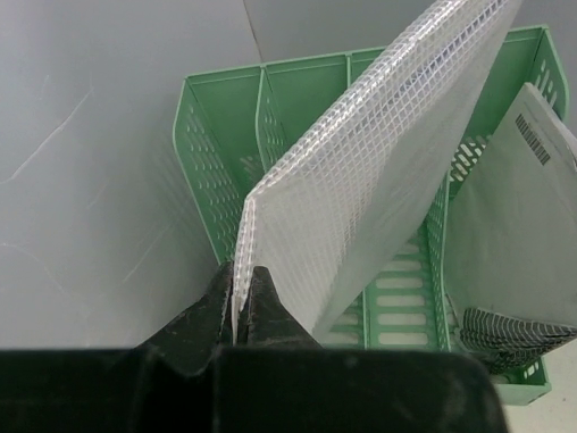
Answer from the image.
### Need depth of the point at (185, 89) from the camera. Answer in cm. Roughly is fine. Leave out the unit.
43

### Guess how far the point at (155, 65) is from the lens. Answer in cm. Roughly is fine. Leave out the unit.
45

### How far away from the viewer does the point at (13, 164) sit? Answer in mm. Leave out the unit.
329

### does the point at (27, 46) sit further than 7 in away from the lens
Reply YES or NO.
YES

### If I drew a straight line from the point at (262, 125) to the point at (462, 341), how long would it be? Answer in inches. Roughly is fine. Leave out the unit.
13

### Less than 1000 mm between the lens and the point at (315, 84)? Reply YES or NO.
YES

